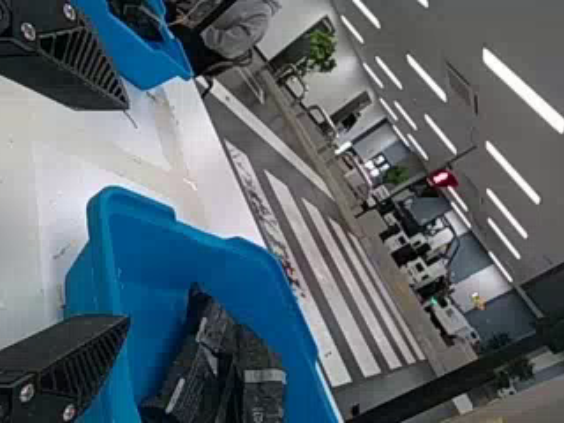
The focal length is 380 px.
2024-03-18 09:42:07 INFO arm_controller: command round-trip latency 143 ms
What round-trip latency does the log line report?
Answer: The log line reports a round-trip latency of 143 ms.
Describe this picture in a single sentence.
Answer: A tilted view from a gripper shows a blue bin holding dark packets on a white table, with a large room behind that has a striped floor and strip lights on the ceiling.
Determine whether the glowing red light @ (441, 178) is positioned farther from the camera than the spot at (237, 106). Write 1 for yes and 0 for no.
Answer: 1
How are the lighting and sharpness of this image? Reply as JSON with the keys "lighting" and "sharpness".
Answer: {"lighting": "bright indoor ceiling lights", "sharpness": "somewhat soft and grainy"}
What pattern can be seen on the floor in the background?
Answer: The floor has wide white stripes on grey, like a pedestrian crossing.
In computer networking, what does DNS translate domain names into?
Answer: IP addresses
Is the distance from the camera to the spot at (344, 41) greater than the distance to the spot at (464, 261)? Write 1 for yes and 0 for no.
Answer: 0
